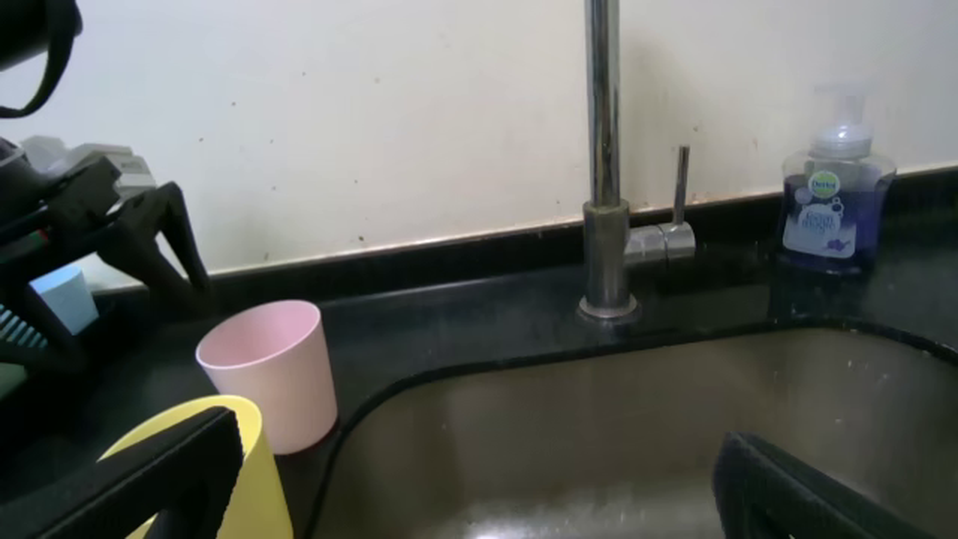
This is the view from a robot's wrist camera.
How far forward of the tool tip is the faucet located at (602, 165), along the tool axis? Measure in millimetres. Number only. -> 306
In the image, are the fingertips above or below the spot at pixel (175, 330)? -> below
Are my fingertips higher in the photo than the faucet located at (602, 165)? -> no
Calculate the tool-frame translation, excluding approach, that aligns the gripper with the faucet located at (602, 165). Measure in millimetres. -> 91 to the right and 29 down
